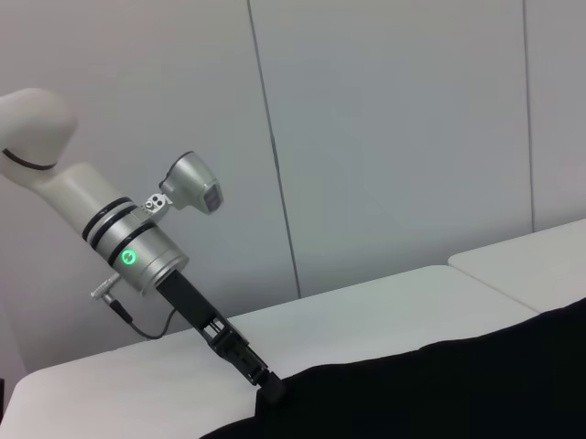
Of the pair the grey panelled wall seen at column 395, row 137 and the shirt seen at column 477, row 385, the one farther out is the grey panelled wall.
The depth of the spot at column 111, row 369 is 69 cm.
The image puts the spot at column 61, row 278 at a depth of 78 cm.
The spot at column 128, row 367 lies at roughly 69 cm from the camera.
The direct distance between the grey panelled wall seen at column 395, row 137 and the spot at column 200, row 114 works out to 29 cm.
From the lens, the spot at column 225, row 393 is about 59 cm away.
In camera coordinates, the spot at column 353, row 328 has a depth of 68 cm.
The spot at column 30, row 193 appears at a camera distance of 74 cm.
